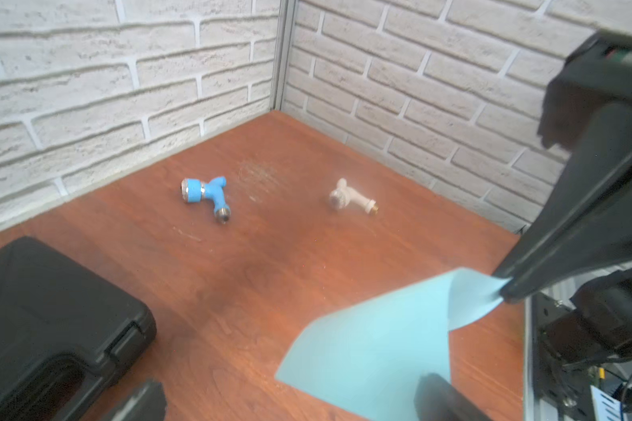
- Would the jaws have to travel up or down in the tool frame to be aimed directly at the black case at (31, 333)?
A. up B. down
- B
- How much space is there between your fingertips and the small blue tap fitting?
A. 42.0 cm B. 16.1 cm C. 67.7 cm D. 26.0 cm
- A
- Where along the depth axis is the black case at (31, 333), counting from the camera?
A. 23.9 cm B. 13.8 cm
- A
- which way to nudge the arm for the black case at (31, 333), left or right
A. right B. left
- B
